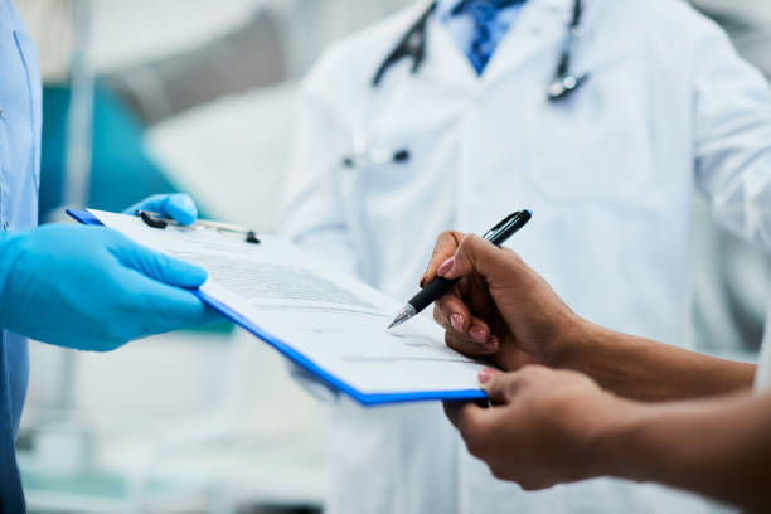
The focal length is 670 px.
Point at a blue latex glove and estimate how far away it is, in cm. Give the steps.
Position in the image: (169, 207)
Edges: (124, 211), (197, 209)
Size in the image = √((197 - 124)² + (211 - 209)²) = 73 px
Physical size ≈ 6.5 cm
Depth = focal length × physical size / size in the image = 670 × 6.5 / 73 = 59.7 cm
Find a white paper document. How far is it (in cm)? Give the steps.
Position in the image: (318, 313)
Edges: (91, 211), (480, 396)
Size in the image = √((480 - 91)² + (396 - 211)²) = 431 px
Physical size ≈ 31.1 cm
Depth = focal length × physical size / size in the image = 670 × 31.1 / 431 = 48.3 cm
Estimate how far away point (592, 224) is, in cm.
73.9
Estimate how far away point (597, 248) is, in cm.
73.6
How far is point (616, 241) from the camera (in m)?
0.737
